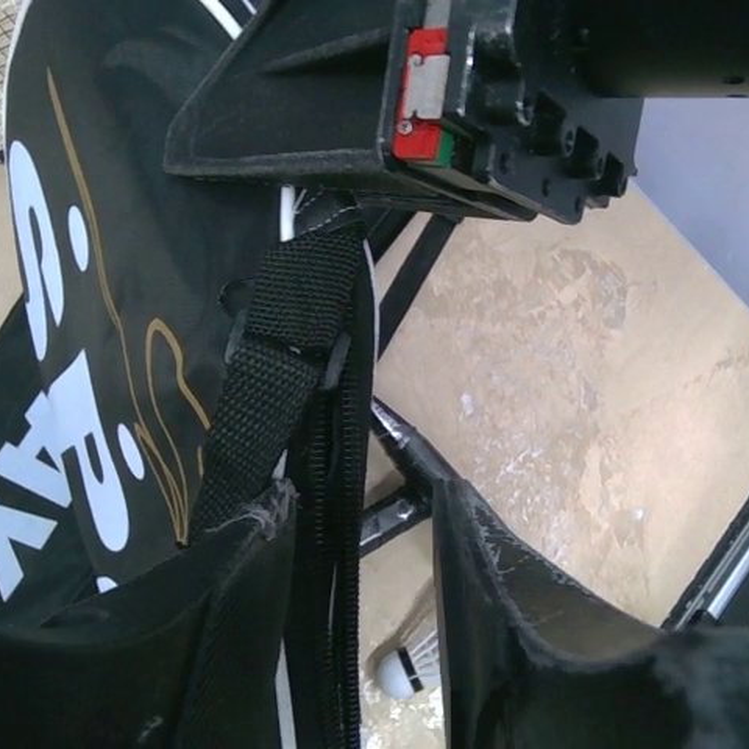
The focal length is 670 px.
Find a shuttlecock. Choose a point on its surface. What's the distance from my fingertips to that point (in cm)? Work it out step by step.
Where the fingertips would meet: at (377, 494), depth ≈ 14.8 cm
Shuttlecock: at (409, 663), depth ≈ 38.6 cm
Ahead = object depth - fingertip depth = 38.6 - 14.8 = 23.8 cm
Right of the fingertips ≈ 0.6 cm
Down from the fingertips ≈ 13.8 cm
Distance = √(ahead² + right² + down²) = √(23.8² + 0.6² + 13.8²) = 27.5 cm
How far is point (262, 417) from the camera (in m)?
0.139
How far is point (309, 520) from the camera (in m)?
0.141
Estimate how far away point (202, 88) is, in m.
0.155
